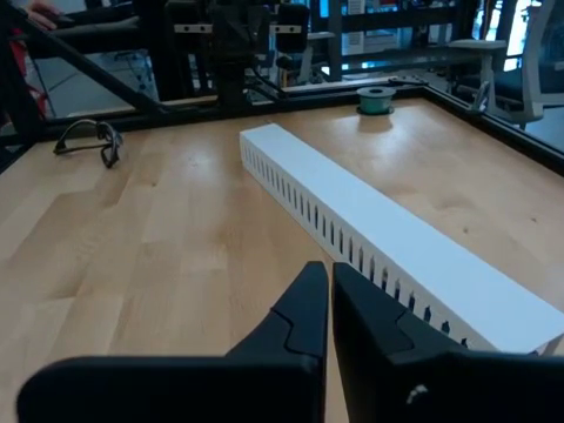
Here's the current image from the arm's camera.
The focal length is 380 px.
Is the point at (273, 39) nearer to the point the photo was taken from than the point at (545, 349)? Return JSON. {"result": false}
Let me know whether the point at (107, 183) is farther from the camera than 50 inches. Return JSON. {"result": false}
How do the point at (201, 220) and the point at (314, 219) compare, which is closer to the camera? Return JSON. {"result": "point at (314, 219)"}
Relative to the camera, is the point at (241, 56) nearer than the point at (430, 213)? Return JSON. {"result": false}
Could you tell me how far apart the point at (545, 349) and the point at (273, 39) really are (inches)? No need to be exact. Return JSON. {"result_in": 19}
